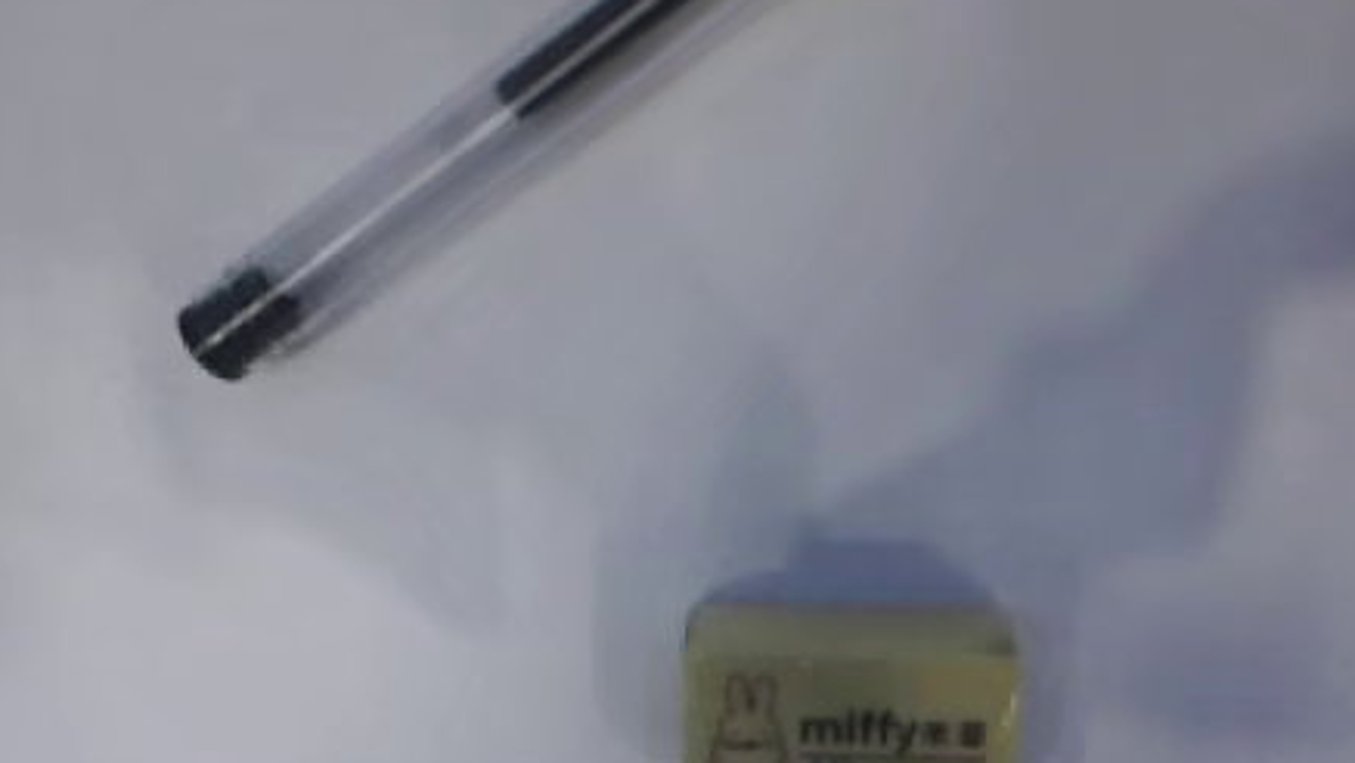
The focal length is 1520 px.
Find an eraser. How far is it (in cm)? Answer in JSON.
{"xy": [851, 730], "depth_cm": 14.4}
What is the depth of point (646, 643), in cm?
15.5
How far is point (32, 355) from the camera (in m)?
0.15
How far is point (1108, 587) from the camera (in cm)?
15.0
